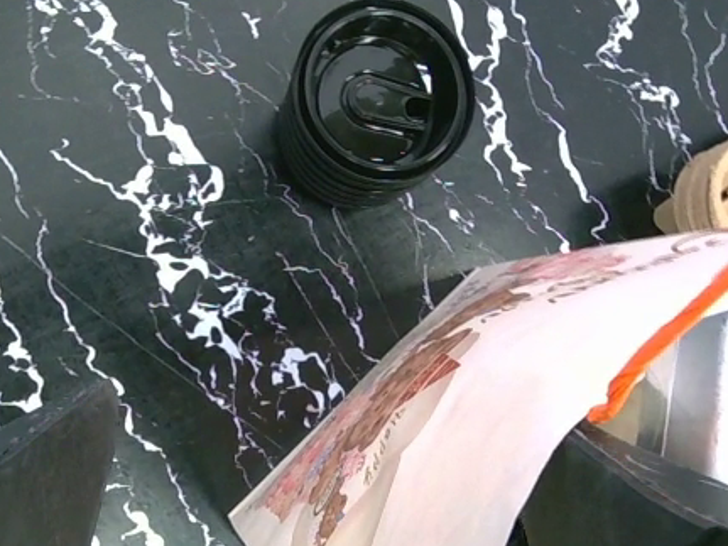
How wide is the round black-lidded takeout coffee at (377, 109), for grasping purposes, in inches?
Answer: 3.4
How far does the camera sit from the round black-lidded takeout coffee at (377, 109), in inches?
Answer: 13.0
